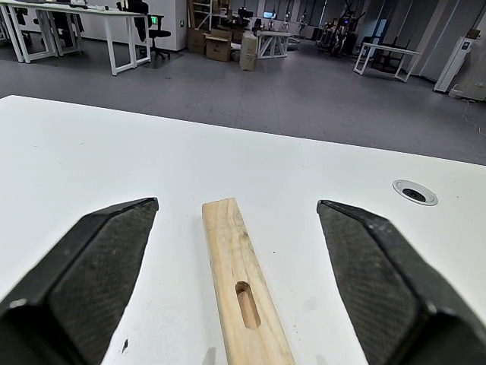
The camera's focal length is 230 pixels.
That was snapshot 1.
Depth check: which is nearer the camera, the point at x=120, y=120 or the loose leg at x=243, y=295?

The loose leg at x=243, y=295.

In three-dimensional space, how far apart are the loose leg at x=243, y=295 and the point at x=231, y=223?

64mm.

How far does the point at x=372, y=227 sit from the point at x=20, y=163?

363mm.

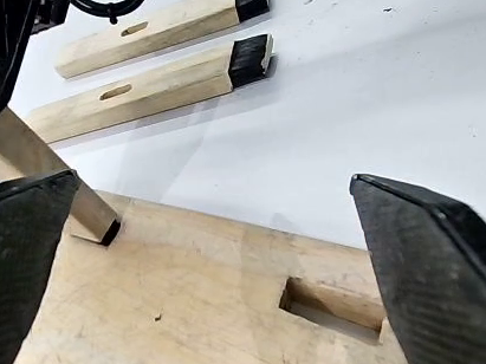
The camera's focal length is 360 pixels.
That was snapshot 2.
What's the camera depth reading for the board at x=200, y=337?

150mm.

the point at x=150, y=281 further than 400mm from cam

No.

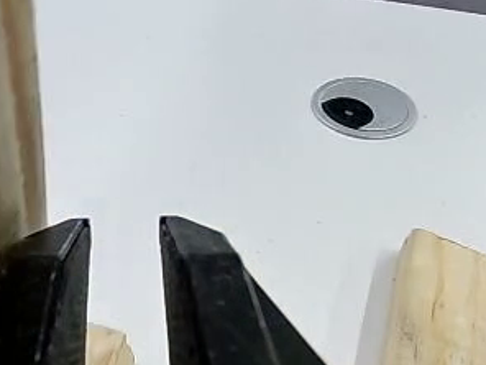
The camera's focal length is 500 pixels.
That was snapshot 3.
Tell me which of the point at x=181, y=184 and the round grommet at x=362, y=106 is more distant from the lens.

The round grommet at x=362, y=106.

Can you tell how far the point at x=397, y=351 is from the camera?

200mm.

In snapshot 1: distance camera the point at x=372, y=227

66mm.

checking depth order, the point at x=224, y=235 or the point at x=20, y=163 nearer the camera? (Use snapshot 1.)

The point at x=224, y=235.

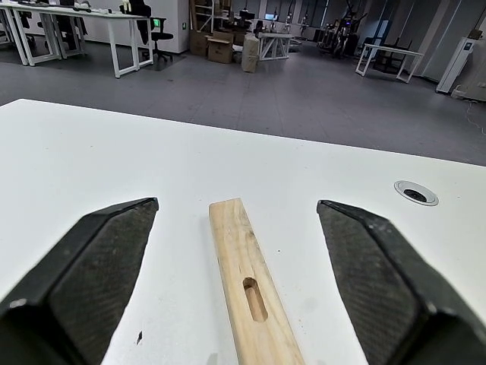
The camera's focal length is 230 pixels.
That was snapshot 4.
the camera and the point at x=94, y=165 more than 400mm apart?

No.

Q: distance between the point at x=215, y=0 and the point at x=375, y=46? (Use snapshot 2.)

147mm.

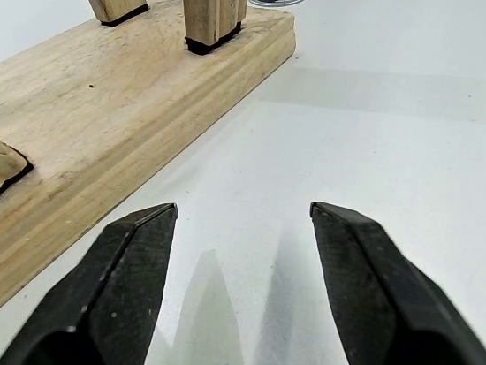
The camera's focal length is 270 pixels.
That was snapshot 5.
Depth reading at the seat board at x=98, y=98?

153mm.

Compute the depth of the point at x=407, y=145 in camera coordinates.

139mm.

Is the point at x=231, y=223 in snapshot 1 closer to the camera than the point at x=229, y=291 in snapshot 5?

No.

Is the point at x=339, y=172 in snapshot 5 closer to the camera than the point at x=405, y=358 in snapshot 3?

Yes.

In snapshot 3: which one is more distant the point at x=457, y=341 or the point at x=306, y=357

The point at x=457, y=341.

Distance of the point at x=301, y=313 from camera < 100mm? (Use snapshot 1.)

No.

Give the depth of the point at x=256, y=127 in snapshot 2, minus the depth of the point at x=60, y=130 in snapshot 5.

102mm.

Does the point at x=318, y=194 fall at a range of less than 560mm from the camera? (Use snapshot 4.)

Yes.

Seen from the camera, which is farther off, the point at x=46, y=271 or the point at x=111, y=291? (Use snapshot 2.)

The point at x=111, y=291.

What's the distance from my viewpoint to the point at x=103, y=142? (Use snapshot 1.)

327mm.

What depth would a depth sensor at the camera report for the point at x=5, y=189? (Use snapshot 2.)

71mm.

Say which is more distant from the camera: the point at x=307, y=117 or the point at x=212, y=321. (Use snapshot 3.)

The point at x=307, y=117.

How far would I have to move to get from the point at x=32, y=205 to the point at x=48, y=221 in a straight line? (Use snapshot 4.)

34mm.

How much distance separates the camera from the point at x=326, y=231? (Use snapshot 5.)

89mm.

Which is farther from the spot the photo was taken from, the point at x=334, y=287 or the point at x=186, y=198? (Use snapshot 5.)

The point at x=186, y=198.

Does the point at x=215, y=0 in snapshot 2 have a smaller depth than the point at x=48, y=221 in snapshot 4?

No.

